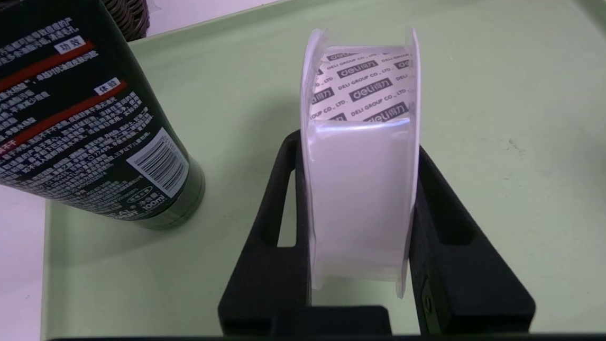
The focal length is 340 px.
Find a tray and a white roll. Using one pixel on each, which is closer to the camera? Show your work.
Tray: pixel (542, 120), depth ≈ 21.0 cm
White roll: pixel (360, 80), depth ≈ 14.2 cm
Compare the depths: 14.2 < 21.0
Closer to the camera: white roll
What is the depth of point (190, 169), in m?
0.181
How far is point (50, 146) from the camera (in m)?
0.121
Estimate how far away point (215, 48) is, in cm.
24.7
